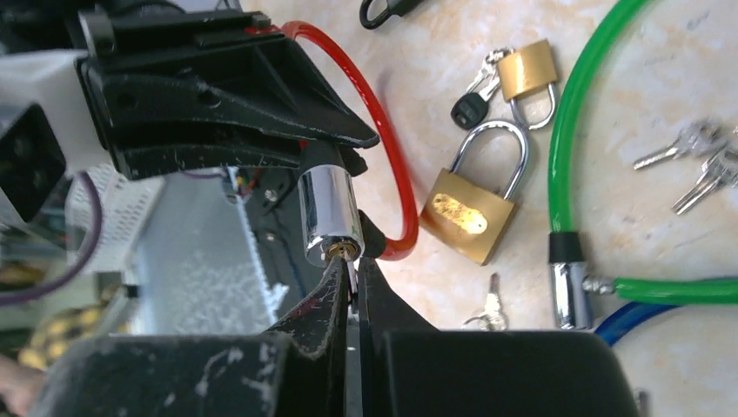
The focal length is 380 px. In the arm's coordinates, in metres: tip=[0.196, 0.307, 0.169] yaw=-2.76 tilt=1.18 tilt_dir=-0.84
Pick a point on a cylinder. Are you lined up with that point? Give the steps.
Cylinder: pixel (332, 226)
Going straight down, the gripper lands at: (505, 271)
Offset right in the picture ≈ -0.005 m
Offset up in the picture ≈ 0.014 m
Picture right, in the arm's axes = (cos(yaw), sin(yaw)) = (cos(-2.76), sin(-2.76)) = (-0.928, -0.372)
Picture up, in the arm's axes = (-sin(yaw), cos(yaw)) = (0.372, -0.928)
Move = offset right × picture right + offset up × picture up = -0.005 × (-0.928, -0.372) + 0.014 × (0.372, -0.928) = (0.010, -0.011) m
Target = tip + move = (0.196, 0.307) + (0.010, -0.011) = (0.206, 0.296) m
Distance to move = √(0.010² + (-0.011)²) = 0.015 m
Lined up (within 0.02 m)? 0.015 < 0.02, so yes
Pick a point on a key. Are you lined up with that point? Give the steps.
Key: pixel (703, 136)
Going straight down, the gripper lands at: (505, 271)
Offset right in the picture ≈ 0.116 m
Offset up in the picture ≈ 0.070 m
Picture right, in the arm's axes = (cos(yaw), sin(yaw)) = (cos(-2.76), sin(-2.76)) = (-0.928, -0.372)
Picture up, in the arm's axes = (-sin(yaw), cos(yaw)) = (0.372, -0.928)
Move = offset right × picture right + offset up × picture up = 0.116 × (-0.928, -0.372) + 0.070 × (0.372, -0.928) = (-0.082, -0.108) m
Target = tip + move = (0.196, 0.307) + (-0.082, -0.108) = (0.114, 0.199) m
Distance to move = √((-0.082)² + (-0.108)²) = 0.136 m
Lined up (within 0.02 m)? 0.136 ≥ 0.02, so no
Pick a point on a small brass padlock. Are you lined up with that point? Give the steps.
Small brass padlock: pixel (467, 213)
Going straight down, the gripper lands at: (505, 271)
Offset right in the picture ≈ -0.019 m
Offset up in the picture ≈ 0.042 m
Picture right, in the arm's axes = (cos(yaw), sin(yaw)) = (cos(-2.76), sin(-2.76)) = (-0.928, -0.372)
Picture up, in the arm's axes = (-sin(yaw), cos(yaw)) = (0.372, -0.928)
Move = offset right × picture right + offset up × picture up = -0.019 × (-0.928, -0.372) + 0.042 × (0.372, -0.928) = (0.033, -0.032) m
Target = tip + move = (0.196, 0.307) + (0.033, -0.032) = (0.229, 0.275) m
Distance to move = √(0.033² + (-0.032)²) = 0.046 m
Lined up (within 0.02 m)? 0.046 ≥ 0.02, so no
